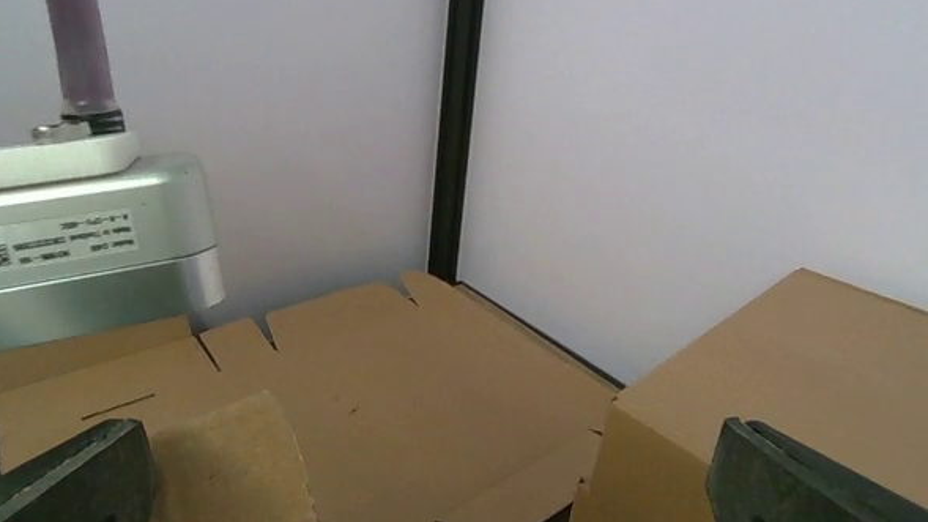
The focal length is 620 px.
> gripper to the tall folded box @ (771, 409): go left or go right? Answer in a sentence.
The lateral correction needed for the tall folded box @ (771, 409) is to the right.
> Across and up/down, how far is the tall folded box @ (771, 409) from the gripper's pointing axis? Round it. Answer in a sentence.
In the end effector's frame, pointing the fingers straight at the tall folded box @ (771, 409) calls for a shift of 0.17 m right and 0.13 m down.
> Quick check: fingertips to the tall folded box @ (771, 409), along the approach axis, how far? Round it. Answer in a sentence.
Depth-wise, along the approach, the tall folded box @ (771, 409) lies in front of the fingers by 0.17 m.
